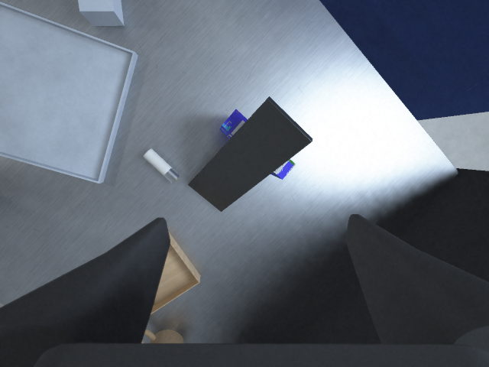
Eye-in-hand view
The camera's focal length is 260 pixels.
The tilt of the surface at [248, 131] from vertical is 48 deg.
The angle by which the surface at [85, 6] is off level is 0 deg.
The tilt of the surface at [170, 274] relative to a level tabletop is 0 deg.
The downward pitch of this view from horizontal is 79 deg.
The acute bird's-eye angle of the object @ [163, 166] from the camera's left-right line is 45 deg.
